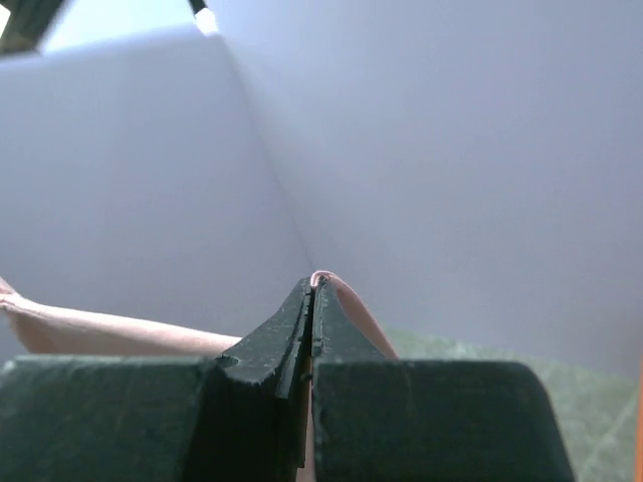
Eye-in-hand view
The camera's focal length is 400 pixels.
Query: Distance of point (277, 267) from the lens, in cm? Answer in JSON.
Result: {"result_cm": 115.3}
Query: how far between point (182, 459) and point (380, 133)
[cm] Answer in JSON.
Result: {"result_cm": 84.2}
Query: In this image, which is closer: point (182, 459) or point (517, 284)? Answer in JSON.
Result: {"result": "point (182, 459)"}
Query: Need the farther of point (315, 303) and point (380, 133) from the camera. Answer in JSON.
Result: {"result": "point (380, 133)"}
